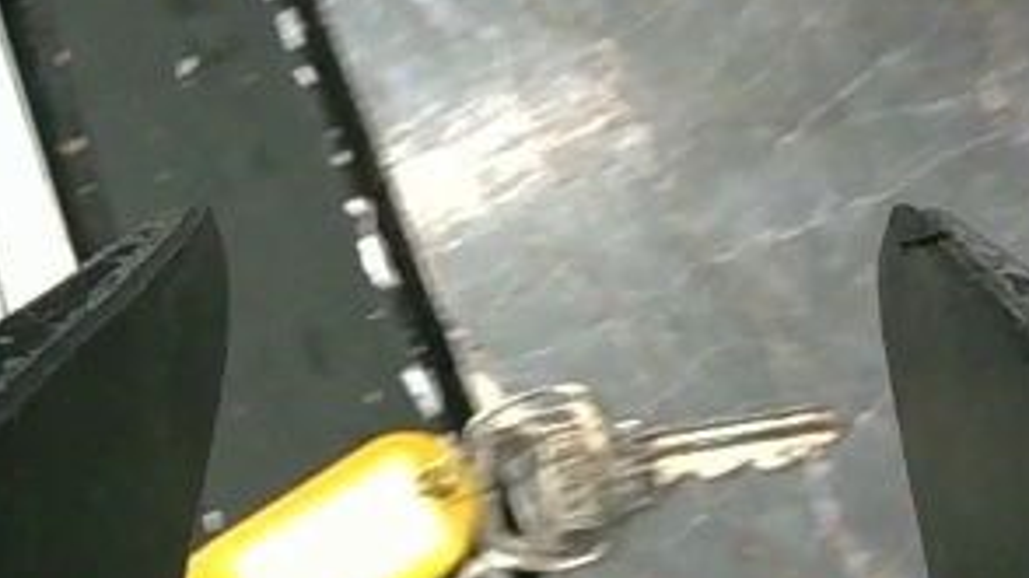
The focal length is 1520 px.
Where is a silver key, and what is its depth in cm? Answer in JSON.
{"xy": [568, 467], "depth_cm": 21.9}
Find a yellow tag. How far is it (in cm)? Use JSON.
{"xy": [362, 537], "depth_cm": 21.8}
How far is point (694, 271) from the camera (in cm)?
22.3
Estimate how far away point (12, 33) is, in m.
0.254
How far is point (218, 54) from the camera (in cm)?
24.6
